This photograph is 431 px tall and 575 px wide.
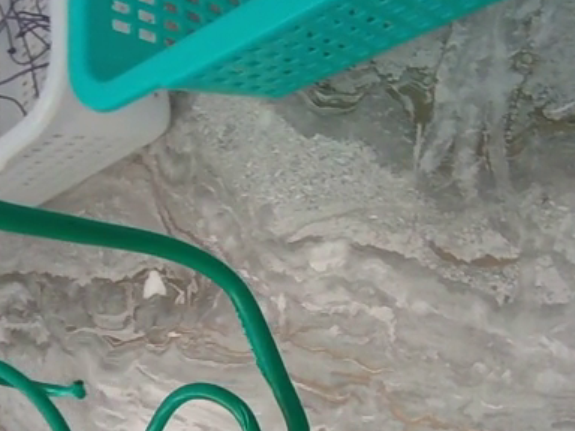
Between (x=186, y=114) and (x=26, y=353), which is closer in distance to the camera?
(x=186, y=114)

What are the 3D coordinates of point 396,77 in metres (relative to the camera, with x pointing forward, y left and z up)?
(0.289, -0.053, 0.067)

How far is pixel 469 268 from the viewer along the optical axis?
9.76 inches

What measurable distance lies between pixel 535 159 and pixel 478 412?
4.20 inches

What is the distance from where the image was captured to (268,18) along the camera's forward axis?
0.202 m

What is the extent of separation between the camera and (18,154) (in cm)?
30.3

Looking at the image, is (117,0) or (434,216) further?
(117,0)

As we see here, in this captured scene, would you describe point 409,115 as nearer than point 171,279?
Yes

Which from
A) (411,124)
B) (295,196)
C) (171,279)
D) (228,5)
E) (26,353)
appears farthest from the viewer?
(26,353)

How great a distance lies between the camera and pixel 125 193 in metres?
0.407

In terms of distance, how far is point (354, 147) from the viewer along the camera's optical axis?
297 millimetres

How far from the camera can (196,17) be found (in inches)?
12.65

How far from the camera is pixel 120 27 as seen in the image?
0.288m

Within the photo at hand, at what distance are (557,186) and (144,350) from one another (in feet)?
0.846

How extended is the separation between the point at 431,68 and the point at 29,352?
36.3 cm

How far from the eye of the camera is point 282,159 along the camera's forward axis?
32.5 cm

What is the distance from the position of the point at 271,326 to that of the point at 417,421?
3.66 inches

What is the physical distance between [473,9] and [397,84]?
47mm

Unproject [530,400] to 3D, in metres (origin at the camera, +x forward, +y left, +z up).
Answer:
(0.222, -0.096, -0.072)

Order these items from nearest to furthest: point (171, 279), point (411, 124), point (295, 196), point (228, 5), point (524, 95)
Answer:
point (524, 95), point (411, 124), point (295, 196), point (228, 5), point (171, 279)

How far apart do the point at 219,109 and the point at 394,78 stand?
11.9 centimetres

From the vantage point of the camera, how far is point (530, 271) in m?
0.232

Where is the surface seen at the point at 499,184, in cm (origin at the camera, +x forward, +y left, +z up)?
(24.8, -9.0, 1.3)
